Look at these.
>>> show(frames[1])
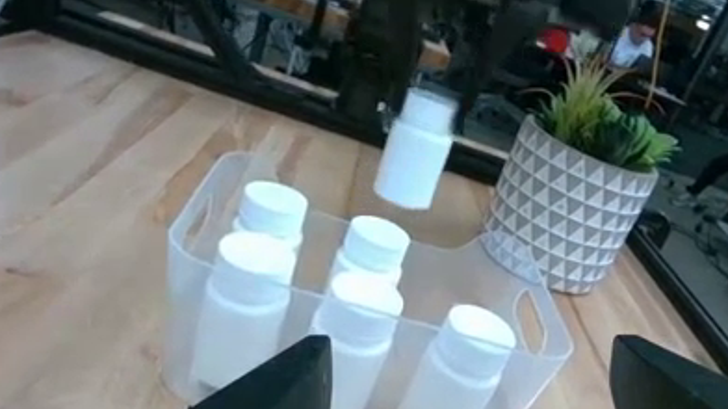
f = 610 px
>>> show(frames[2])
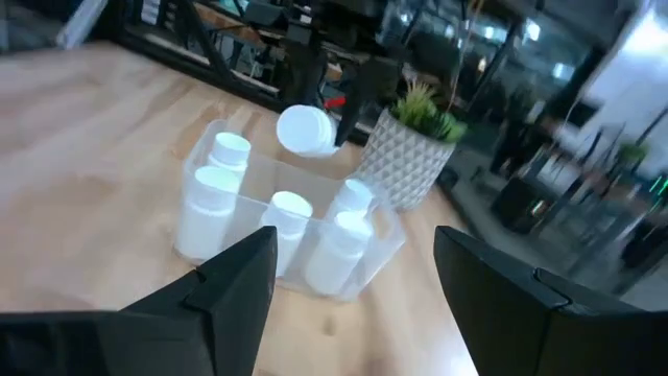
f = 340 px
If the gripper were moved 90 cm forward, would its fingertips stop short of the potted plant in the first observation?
no

